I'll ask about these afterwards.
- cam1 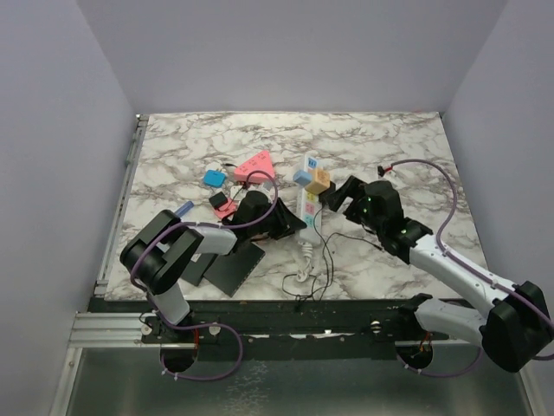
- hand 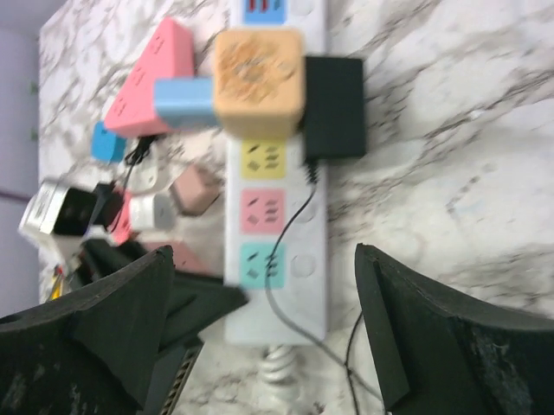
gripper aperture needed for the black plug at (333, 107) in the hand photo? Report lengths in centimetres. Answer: approximately 3.9cm
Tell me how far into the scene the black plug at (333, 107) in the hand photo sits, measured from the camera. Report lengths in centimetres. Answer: approximately 22.2cm
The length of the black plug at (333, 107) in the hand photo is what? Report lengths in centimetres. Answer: approximately 6.8cm
